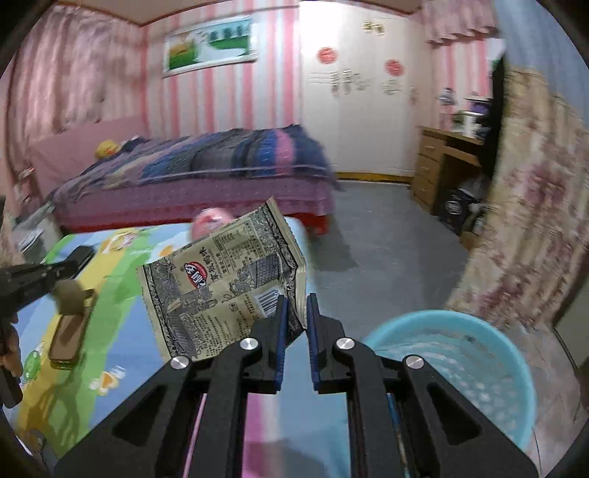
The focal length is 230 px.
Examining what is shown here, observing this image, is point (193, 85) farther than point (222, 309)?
Yes

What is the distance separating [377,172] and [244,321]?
263.4 centimetres

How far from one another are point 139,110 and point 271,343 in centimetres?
371.2

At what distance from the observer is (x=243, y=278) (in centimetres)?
13.0

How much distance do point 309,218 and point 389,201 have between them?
1.155 metres

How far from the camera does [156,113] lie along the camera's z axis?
2378mm

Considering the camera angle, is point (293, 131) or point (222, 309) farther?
point (293, 131)

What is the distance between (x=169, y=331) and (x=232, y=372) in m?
0.072

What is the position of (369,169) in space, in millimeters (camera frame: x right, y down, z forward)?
(840, -818, 2396)

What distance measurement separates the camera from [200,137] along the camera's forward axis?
203.5 centimetres

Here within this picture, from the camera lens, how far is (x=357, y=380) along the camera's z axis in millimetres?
58

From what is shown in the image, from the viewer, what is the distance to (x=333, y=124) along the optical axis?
7.004 feet

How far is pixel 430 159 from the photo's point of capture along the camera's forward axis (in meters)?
1.614

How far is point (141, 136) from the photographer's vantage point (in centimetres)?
238.1

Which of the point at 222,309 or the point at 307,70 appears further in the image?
the point at 307,70

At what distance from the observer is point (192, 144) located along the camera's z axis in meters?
1.499

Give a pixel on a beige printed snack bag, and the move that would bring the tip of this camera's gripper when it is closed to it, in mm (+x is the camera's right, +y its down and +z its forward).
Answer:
[228,279], offset (-41, -14, 0)

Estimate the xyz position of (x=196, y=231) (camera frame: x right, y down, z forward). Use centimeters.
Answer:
(-14.9, -1.5, 32.0)

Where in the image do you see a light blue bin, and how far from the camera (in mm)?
[460,367], 230 mm
